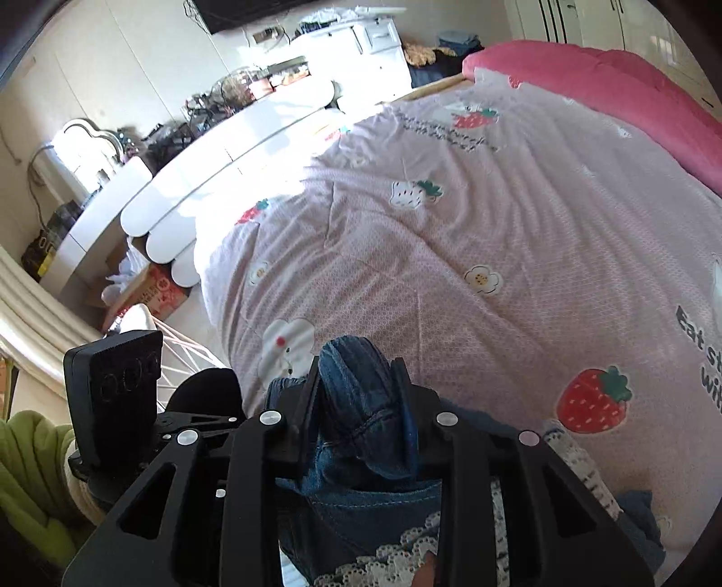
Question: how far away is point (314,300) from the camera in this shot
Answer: From where the picture was taken, point (314,300) is about 0.279 meters away.

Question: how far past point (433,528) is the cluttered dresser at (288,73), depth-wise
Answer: The depth gap between point (433,528) and the farther cluttered dresser at (288,73) is 0.905 meters.

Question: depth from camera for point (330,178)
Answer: The estimated depth of point (330,178) from the camera is 0.406 meters.

